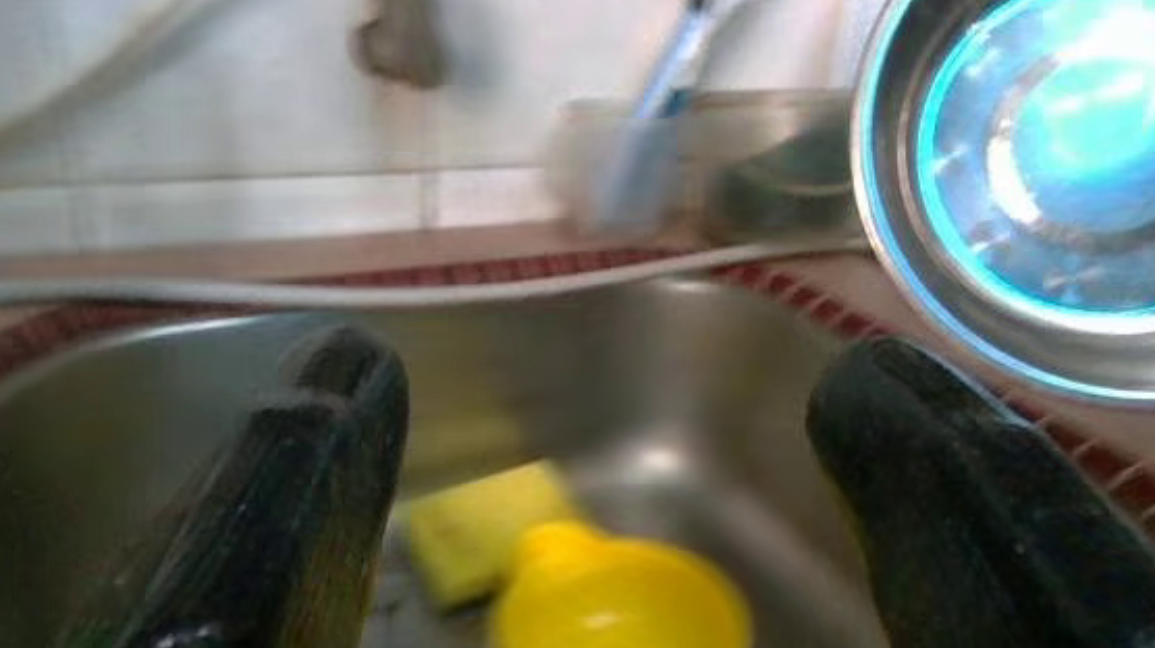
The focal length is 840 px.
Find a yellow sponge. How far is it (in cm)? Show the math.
Position in the image: (464, 530)
Endpoints: (416, 560), (570, 502)
Size in the image = √((570 - 416)² + (560 - 502)²) = 165 px
Actual size ≈ 9.4 cm
Depth = focal length · actual size / size in the image = 840 · 9.4 / 165 = 47.9 cm
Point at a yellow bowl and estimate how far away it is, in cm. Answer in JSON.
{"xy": [620, 638], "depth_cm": 38.2}
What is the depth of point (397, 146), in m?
0.50
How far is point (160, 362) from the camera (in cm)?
39.2
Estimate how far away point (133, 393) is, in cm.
38.5
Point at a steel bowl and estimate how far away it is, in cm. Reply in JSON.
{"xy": [1031, 129], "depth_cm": 23.9}
